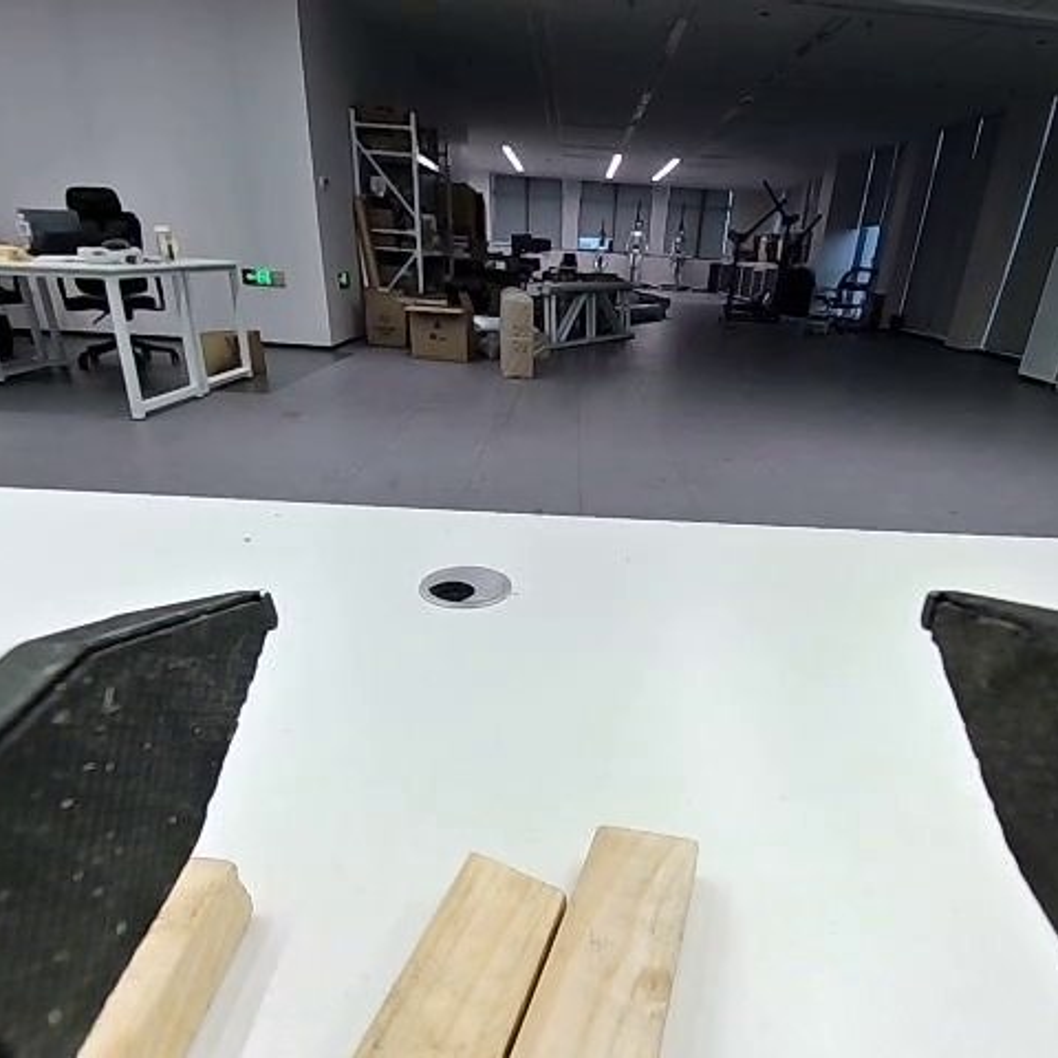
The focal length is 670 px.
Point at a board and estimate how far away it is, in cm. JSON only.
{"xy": [600, 1001], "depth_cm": 18.2}
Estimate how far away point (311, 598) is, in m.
0.407
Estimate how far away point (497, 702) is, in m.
0.327
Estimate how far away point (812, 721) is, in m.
0.327
